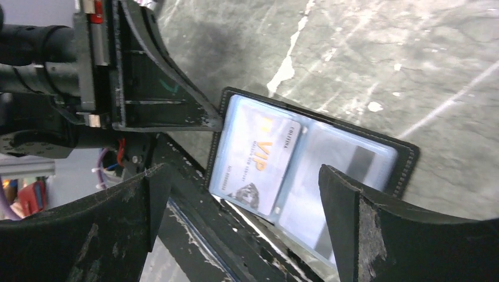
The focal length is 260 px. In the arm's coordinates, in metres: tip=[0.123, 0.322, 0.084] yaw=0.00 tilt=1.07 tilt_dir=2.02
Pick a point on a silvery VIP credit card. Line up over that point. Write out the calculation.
Silvery VIP credit card: pixel (259, 144)
Where the gripper would land: (298, 166)
Error right in the image: about -0.035 m
Error up in the image: about 0.017 m
Image right, in the arm's axes = (cos(yaw), sin(yaw)) = (cos(0.00), sin(0.00)) = (1.000, 0.000)
Image up, in the arm's axes = (-sin(yaw), cos(yaw)) = (0.000, 1.000)
Move = error right * image right + error up * image up = -0.035 * (1.000, 0.000) + 0.017 * (0.000, 1.000) = (-0.035, 0.017) m
Target = tip + move = (0.123, 0.322) + (-0.035, 0.017) = (0.088, 0.339) m
Length of the move = sqrt((-0.035)^2 + 0.017^2) = 0.039 m
Lined up before the move (within 0.02 m)? 0.039 >= 0.02, so no
